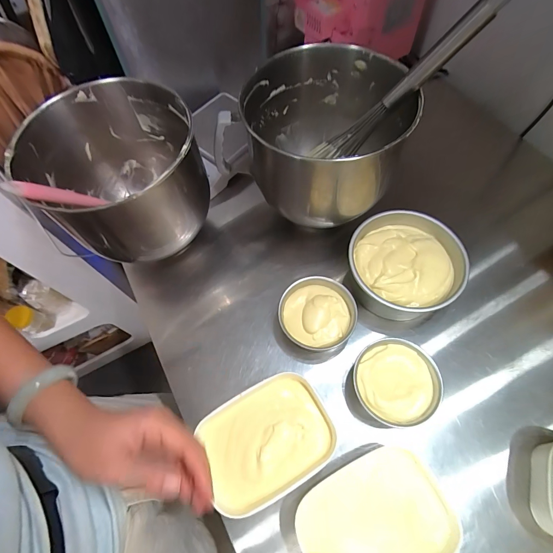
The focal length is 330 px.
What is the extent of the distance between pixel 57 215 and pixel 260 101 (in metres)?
0.32

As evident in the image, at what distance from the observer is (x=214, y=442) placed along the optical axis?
0.40 meters

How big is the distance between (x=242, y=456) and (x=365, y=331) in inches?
9.81

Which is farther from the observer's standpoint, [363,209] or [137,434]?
[363,209]

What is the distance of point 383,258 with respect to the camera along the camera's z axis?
0.48 metres

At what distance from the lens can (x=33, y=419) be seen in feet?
0.90

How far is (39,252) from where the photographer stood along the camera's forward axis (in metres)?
0.70

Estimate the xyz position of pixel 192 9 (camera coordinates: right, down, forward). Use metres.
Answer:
(-0.145, -0.462, 0.566)

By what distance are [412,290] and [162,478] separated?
0.37 m

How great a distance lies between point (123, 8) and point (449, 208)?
84.1cm

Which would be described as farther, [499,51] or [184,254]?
[499,51]

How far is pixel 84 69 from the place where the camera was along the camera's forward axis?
0.54 metres

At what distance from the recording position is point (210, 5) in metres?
0.57

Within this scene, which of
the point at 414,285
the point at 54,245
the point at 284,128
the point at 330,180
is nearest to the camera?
the point at 330,180

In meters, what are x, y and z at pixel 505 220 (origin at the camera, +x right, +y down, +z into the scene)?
(0.580, -0.142, 0.827)

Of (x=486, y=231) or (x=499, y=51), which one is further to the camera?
(x=486, y=231)

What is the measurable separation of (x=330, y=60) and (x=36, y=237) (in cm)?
65.3

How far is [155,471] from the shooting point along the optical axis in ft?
0.85

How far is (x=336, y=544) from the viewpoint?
351 millimetres

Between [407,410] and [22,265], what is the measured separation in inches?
31.61

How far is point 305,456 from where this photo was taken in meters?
0.40

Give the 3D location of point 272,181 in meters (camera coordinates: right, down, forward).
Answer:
(-0.005, -0.131, 0.452)

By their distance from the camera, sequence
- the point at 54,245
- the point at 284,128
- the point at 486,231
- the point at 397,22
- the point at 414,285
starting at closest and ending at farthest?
1. the point at 414,285
2. the point at 284,128
3. the point at 397,22
4. the point at 54,245
5. the point at 486,231
